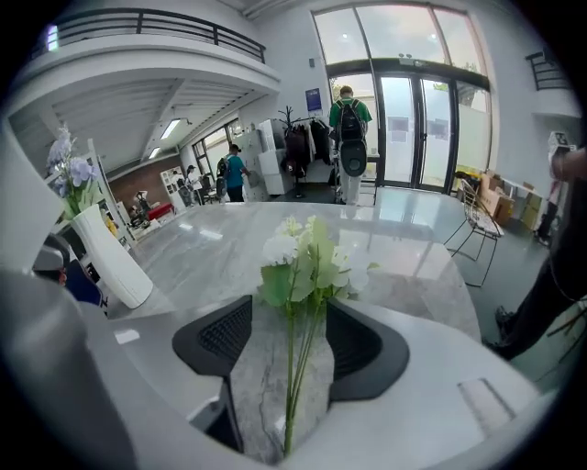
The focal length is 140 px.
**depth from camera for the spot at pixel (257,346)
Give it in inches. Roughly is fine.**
Close to 6 inches.

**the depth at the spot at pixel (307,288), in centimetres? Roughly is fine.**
Close to 14 centimetres.

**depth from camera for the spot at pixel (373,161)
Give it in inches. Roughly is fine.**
68 inches from the camera.

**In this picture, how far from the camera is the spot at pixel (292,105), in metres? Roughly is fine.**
2.36 metres from the camera.

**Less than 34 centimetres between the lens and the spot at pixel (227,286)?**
yep

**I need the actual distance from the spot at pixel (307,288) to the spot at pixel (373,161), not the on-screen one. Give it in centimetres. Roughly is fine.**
Roughly 224 centimetres.

